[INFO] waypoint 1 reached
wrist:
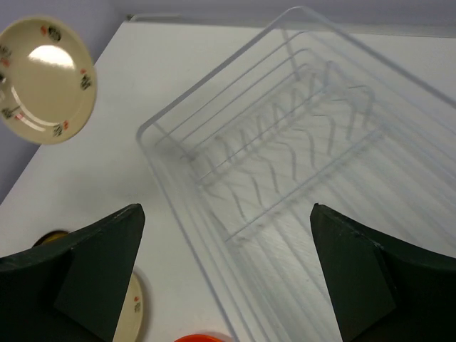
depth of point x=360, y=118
413 mm

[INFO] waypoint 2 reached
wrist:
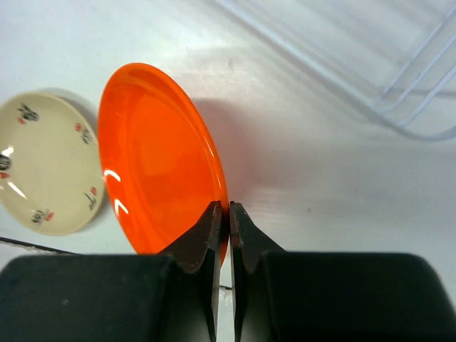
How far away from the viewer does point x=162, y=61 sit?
254 mm

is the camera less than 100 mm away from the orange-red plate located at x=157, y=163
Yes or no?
no

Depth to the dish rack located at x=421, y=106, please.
214 mm

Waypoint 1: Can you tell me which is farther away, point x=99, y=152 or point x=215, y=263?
point x=99, y=152

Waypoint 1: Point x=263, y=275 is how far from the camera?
376 mm

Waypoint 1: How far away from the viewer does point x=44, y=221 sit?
587 mm

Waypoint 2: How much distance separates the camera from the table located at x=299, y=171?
244 mm

